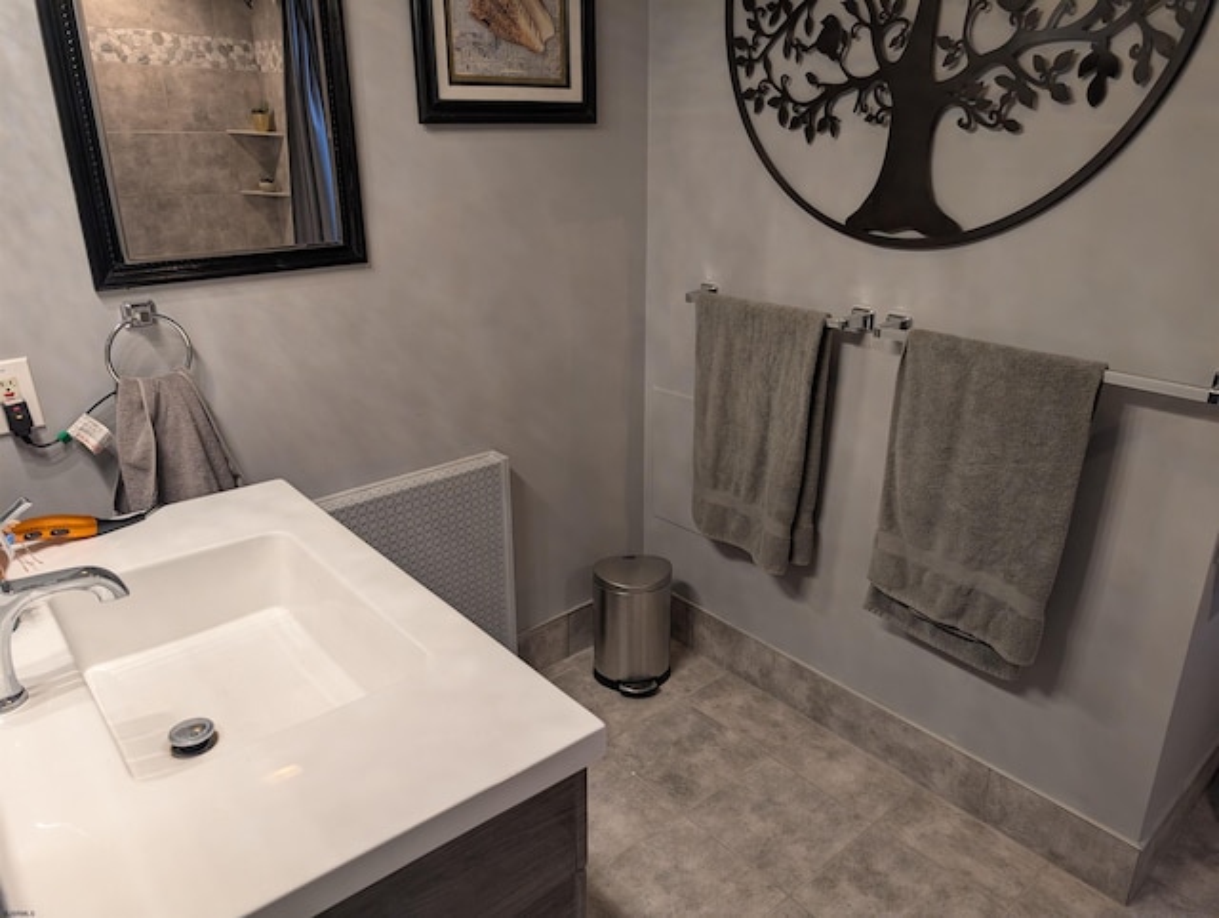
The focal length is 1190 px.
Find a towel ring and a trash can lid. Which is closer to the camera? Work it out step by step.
Towel ring: pixel (141, 320), depth ≈ 199.2 cm
Trash can lid: pixel (633, 572), depth ≈ 268.9 cm
Compare the depths: 199.2 < 268.9
Closer to the camera: towel ring
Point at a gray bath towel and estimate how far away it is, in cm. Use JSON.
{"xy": [979, 494], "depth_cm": 208.1}
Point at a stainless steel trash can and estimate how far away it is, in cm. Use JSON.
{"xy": [631, 623], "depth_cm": 267.0}
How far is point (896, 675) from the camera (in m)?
2.422
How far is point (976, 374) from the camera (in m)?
2.044
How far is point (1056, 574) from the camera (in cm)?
203.6
